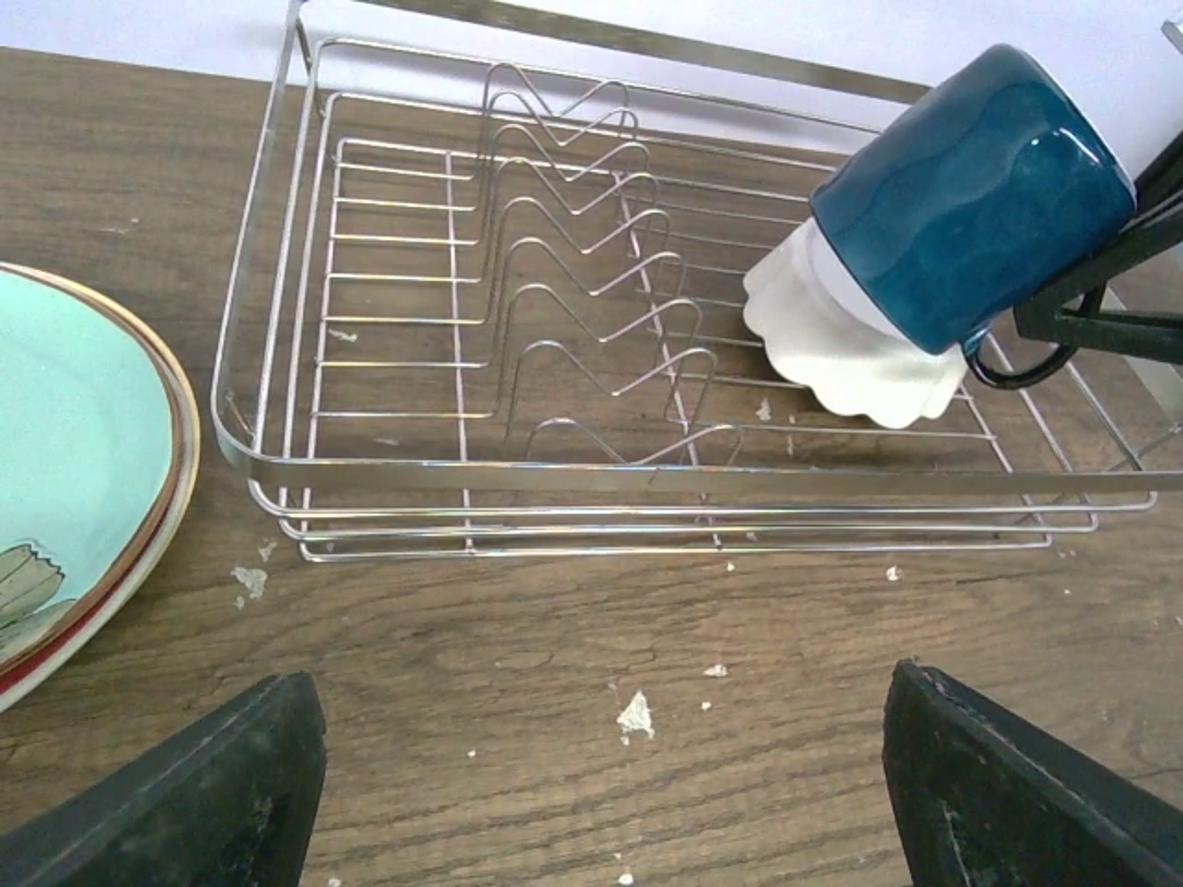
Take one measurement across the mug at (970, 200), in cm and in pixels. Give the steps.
Real size: about 8.2 cm
Opposite edges: (902, 116), (1040, 285)
Size in pixels = sqrt((1040 - 902)^2 + (285 - 116)^2) = 218 px
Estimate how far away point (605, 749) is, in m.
0.282
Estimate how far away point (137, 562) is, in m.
0.229
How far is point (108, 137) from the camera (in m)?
0.416
